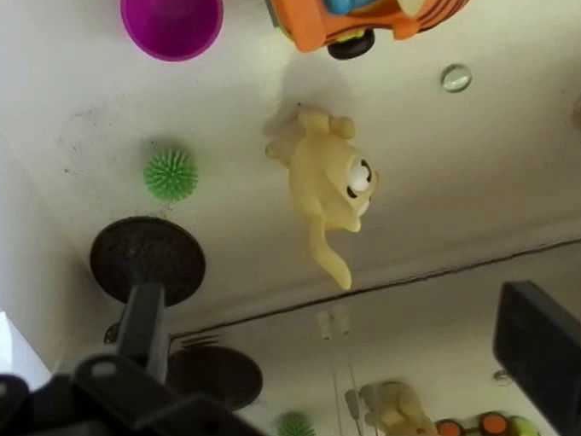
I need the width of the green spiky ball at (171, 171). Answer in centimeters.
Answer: ~3.7cm
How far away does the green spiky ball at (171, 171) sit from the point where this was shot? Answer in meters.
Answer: ~0.425m
